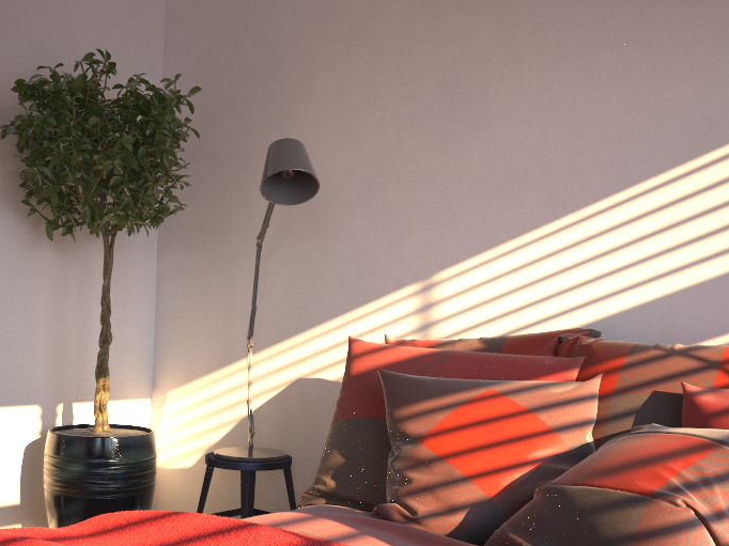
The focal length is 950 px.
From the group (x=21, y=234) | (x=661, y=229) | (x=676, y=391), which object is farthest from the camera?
(x=21, y=234)

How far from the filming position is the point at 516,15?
3324mm

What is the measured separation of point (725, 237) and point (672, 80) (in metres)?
0.51

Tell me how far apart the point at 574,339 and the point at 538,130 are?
0.77m

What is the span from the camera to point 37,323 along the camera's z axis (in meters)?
3.88

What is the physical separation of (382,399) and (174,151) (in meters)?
1.67

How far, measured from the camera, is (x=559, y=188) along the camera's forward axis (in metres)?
3.18

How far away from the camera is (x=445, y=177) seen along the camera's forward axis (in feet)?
11.3

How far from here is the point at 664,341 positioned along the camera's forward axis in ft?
9.63

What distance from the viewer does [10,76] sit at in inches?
149

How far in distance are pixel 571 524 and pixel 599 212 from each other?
4.56ft

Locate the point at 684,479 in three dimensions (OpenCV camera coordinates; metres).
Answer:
(0.63, 0.41, 1.88)

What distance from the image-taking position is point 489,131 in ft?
11.0

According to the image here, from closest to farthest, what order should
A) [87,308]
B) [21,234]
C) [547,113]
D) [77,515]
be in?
[547,113] → [77,515] → [21,234] → [87,308]

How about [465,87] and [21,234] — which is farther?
[21,234]

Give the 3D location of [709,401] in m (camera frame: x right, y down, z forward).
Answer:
(0.85, 0.32, 2.35)

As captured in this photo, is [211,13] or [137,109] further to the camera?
[211,13]

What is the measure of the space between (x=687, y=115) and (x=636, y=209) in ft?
1.02

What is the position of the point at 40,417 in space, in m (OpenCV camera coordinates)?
(-1.36, 0.60, 3.88)

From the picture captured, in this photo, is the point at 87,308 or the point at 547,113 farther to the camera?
the point at 87,308

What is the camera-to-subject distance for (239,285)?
13.3 feet

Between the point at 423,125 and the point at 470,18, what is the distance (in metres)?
0.40

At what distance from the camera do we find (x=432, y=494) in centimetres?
231
